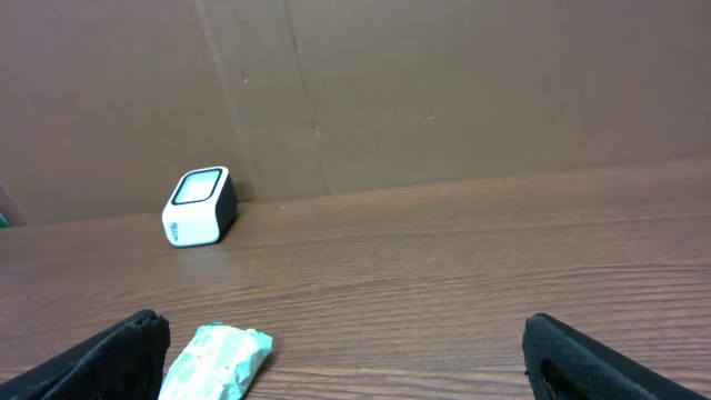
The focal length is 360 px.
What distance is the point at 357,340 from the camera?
0.336 metres

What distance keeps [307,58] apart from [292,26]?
0.051m

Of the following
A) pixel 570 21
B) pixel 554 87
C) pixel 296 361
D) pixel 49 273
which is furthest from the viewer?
pixel 49 273

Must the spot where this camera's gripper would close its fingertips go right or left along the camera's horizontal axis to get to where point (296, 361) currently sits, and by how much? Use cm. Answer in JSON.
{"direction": "left", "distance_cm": 5.1}

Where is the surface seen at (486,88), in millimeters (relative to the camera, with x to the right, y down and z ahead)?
(204, -168, 549)

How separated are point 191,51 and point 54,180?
1.548ft

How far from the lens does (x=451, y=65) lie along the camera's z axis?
1.779ft

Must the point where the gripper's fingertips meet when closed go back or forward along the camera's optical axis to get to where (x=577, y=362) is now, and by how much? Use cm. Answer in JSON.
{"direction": "back", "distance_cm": 2.2}

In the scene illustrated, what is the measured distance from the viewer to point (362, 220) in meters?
0.546

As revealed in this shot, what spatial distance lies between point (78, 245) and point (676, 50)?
1.009m

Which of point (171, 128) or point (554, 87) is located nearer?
point (554, 87)

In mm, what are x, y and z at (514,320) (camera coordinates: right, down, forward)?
(147, 110, 323)

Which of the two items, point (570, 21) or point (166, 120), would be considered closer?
point (570, 21)

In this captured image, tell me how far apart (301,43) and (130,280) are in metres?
0.434

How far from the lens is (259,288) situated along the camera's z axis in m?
0.440

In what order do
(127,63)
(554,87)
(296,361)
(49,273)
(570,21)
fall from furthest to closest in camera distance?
(127,63) → (49,273) → (554,87) → (570,21) → (296,361)

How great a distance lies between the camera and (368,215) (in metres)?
0.562

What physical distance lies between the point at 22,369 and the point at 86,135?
0.487 metres

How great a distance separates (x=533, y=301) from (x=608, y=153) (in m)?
0.360

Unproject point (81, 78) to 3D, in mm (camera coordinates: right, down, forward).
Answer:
(-499, -222, 658)

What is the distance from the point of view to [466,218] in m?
0.499

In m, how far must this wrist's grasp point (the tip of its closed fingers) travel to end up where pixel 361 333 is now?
0.265

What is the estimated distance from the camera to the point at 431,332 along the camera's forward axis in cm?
32.8

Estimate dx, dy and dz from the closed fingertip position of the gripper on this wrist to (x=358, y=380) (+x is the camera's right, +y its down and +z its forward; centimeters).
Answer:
(0.5, 11.6, 20.3)

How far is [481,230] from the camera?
0.466 metres

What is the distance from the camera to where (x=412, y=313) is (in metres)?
0.354

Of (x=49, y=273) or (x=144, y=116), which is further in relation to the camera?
(x=144, y=116)
